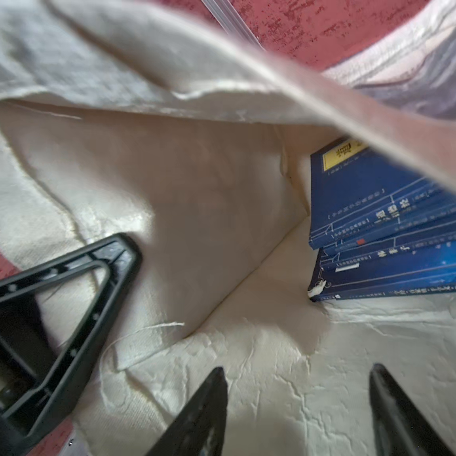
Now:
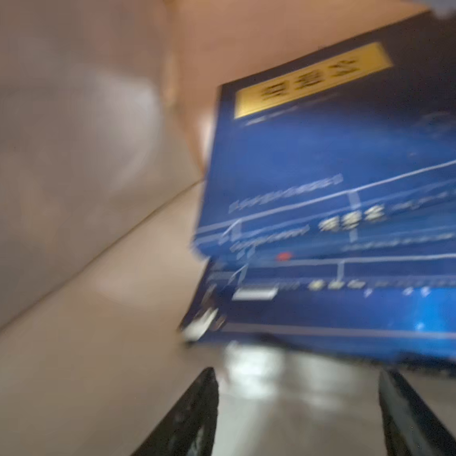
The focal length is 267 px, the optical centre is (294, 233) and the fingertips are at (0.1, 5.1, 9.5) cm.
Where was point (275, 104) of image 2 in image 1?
[345, 158]
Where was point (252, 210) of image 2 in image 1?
[338, 217]
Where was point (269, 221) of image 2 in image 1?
[348, 219]
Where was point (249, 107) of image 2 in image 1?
[331, 162]
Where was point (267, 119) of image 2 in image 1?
[342, 168]
